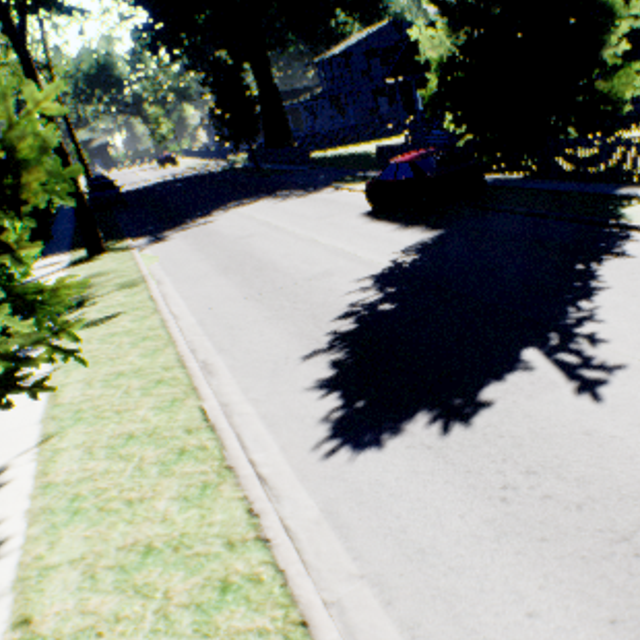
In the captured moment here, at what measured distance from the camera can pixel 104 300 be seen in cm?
1680

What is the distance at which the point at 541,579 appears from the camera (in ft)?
14.4

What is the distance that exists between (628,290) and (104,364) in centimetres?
850

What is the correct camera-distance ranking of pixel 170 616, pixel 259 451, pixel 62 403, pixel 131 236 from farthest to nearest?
1. pixel 131 236
2. pixel 62 403
3. pixel 259 451
4. pixel 170 616

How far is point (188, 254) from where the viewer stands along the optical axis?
21273mm

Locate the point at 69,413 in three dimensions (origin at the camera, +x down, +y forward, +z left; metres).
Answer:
(1.31, 9.80, 3.29)

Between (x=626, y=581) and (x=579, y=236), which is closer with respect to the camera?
(x=626, y=581)

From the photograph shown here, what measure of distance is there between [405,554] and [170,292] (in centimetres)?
1251

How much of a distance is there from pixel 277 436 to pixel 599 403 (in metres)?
3.61

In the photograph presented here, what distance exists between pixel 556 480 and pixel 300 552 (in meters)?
2.26

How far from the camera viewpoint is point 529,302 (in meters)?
9.93

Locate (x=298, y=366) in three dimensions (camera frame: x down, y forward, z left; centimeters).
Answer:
(69, 974, 25)

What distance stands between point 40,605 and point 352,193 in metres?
23.8

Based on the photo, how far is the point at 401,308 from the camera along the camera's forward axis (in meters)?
11.2

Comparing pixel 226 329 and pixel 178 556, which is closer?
pixel 178 556

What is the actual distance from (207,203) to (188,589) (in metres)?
31.5

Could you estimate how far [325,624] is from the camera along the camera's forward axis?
4.48m

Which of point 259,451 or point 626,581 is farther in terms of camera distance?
point 259,451

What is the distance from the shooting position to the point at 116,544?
20.4 feet

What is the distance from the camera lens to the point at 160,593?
5.35 m

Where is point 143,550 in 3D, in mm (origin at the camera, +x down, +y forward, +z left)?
(1995, 6007, 1455)

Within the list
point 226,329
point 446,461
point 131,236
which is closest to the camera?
point 446,461

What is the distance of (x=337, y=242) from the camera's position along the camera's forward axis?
59.3 feet
